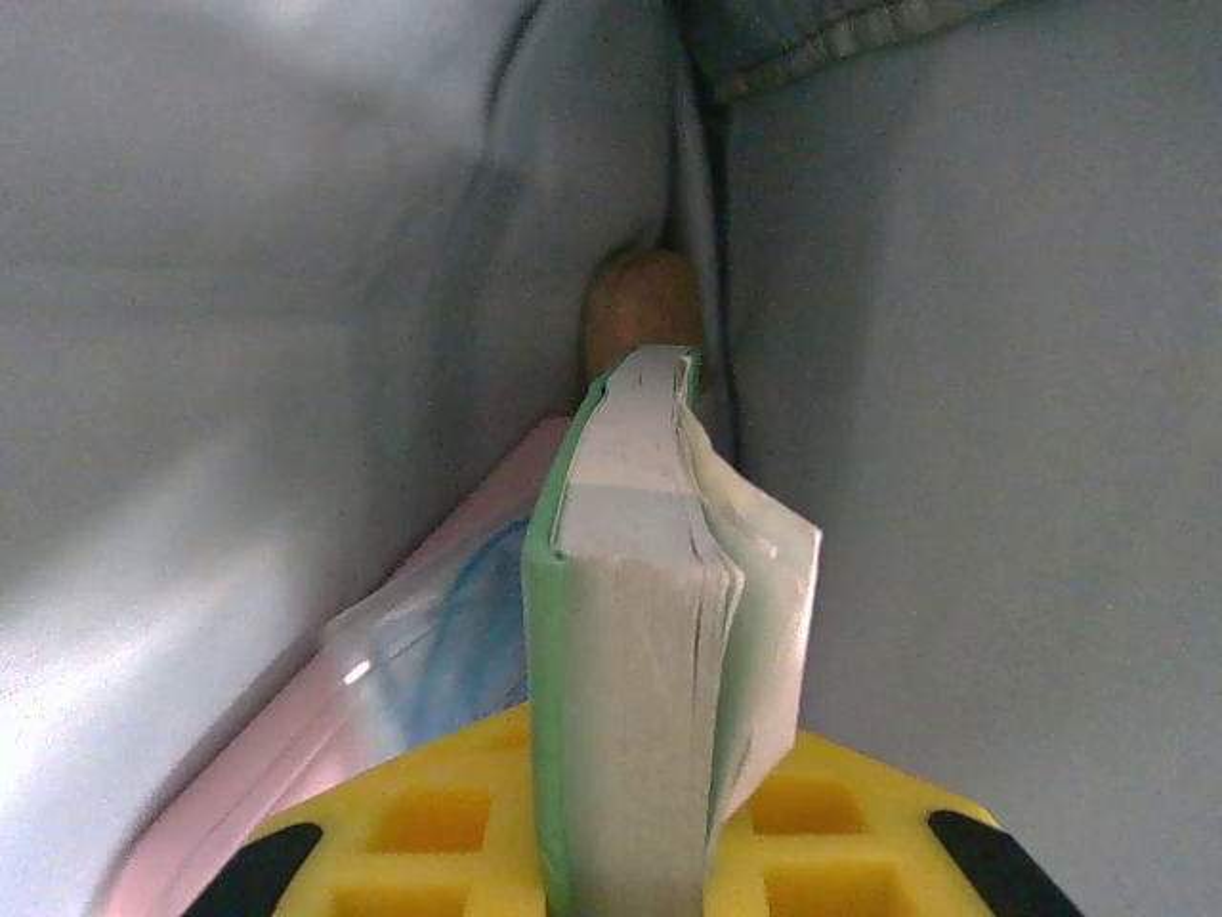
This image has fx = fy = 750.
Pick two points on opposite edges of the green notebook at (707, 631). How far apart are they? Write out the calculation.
Physical size ≈ 2.2 cm
Edge pixels: (527, 631), (806, 631)
Size in pixels = 806 − 527 = 279 px
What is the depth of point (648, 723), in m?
0.054
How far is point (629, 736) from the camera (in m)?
0.054
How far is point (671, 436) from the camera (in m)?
0.074
